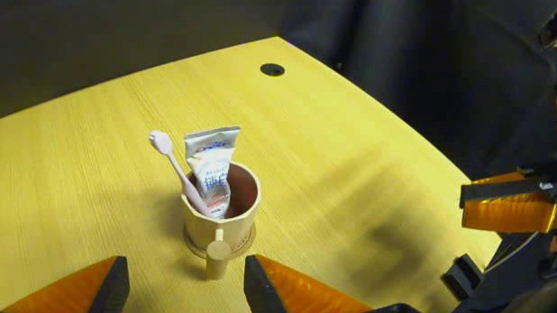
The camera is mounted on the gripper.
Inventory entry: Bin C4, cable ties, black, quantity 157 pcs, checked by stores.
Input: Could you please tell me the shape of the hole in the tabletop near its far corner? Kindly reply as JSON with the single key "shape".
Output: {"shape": "round"}
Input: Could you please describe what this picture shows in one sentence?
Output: A cup holding a toothbrush and a tube stands on a yellow wooden table, with orange and black gripper fingers at the bottom edge and another orange and black device at the right.
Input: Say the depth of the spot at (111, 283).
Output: Approx. 98 mm
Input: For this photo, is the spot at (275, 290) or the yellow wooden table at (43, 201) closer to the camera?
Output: The spot at (275, 290)
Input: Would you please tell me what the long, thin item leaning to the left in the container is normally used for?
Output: Brushing teeth
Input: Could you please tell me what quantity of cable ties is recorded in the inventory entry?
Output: The recorded quantity is 157 pcs.
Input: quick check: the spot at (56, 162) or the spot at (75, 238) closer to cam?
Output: The spot at (75, 238)
